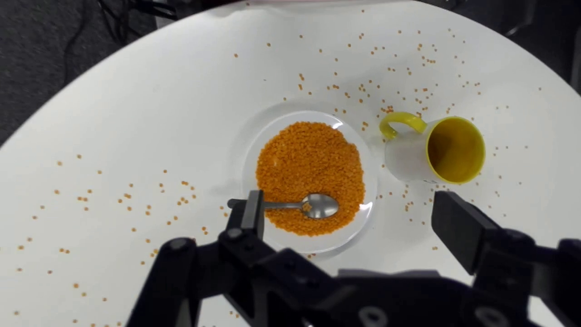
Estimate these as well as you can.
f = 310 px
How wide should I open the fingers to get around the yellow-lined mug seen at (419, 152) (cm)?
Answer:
The yellow-lined mug seen at (419, 152): about 7.7cm.
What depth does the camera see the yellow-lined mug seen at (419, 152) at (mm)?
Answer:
The depth is 372mm.
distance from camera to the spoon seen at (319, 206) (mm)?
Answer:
The depth is 415mm.
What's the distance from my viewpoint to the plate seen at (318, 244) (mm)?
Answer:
The depth is 412mm.
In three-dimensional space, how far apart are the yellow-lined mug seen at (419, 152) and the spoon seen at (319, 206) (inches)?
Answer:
Roughly 5.6in.
